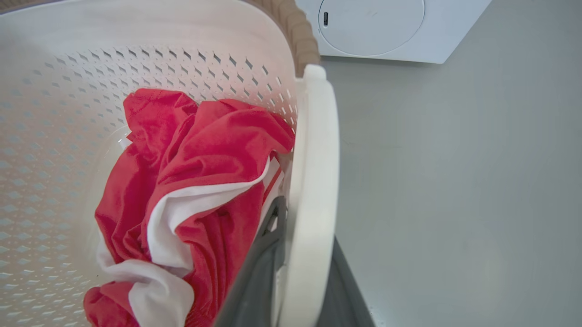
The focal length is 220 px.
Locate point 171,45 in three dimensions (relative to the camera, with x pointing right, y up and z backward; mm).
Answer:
(-94, 106, -173)

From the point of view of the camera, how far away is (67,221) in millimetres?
226

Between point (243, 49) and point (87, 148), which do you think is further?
point (87, 148)

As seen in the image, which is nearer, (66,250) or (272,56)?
(272,56)

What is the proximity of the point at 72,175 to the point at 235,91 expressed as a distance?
8.11 inches

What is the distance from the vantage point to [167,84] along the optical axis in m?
0.202

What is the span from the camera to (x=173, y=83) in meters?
0.200

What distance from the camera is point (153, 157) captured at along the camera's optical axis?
0.685ft

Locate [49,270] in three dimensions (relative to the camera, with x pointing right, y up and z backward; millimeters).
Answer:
(-226, -84, -199)

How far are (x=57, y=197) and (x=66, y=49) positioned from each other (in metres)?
0.145

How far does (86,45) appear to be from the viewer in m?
0.178

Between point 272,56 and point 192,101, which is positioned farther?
point 192,101

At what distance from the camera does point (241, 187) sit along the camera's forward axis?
0.152 metres

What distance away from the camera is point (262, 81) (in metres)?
0.169

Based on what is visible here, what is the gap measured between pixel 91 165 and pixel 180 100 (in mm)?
144

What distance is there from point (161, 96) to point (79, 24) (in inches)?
2.86

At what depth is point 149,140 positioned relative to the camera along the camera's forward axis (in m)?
0.209

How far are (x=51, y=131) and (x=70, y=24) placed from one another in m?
0.111

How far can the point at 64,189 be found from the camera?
0.228 metres

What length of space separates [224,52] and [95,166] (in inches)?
8.19

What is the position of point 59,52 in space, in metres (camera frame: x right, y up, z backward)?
(-0.196, 0.108, -0.179)
